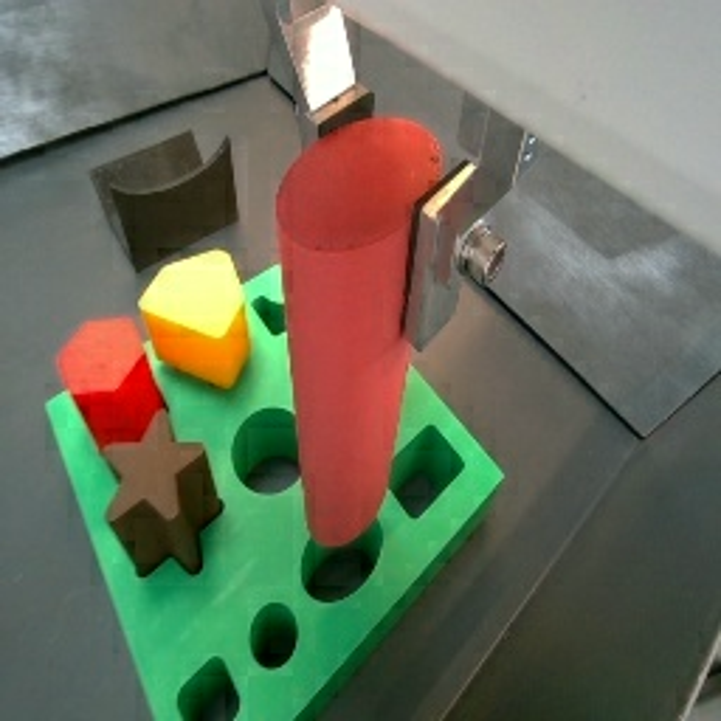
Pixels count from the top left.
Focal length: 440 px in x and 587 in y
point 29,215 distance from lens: 49 cm.
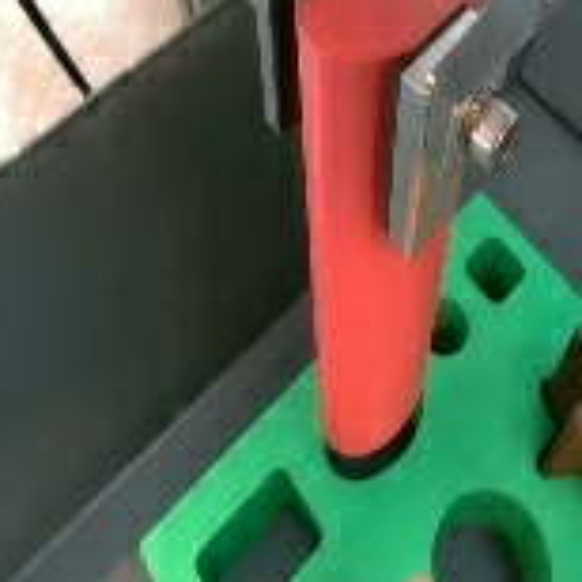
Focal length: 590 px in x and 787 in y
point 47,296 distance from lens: 28 cm.
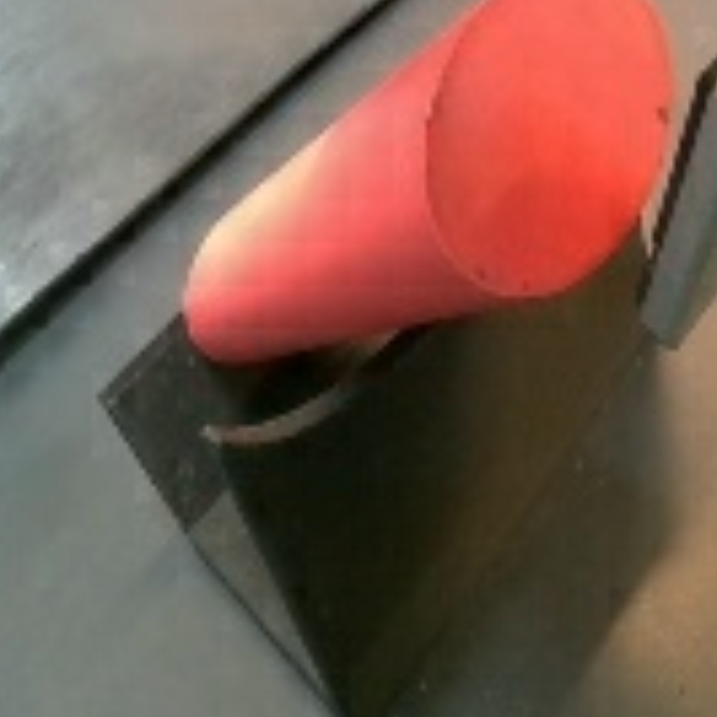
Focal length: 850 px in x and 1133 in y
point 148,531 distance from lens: 27 cm.
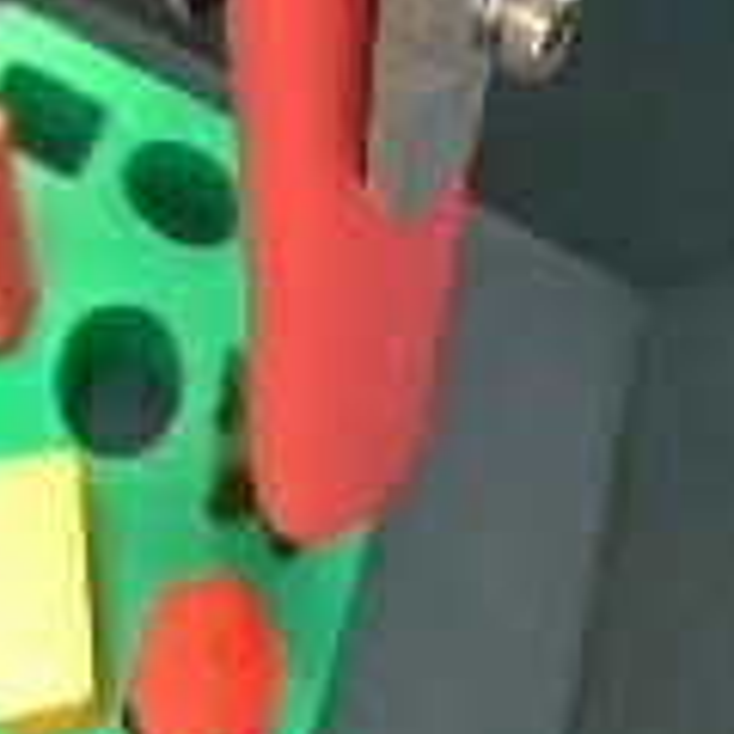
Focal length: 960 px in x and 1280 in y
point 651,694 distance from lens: 42 cm.
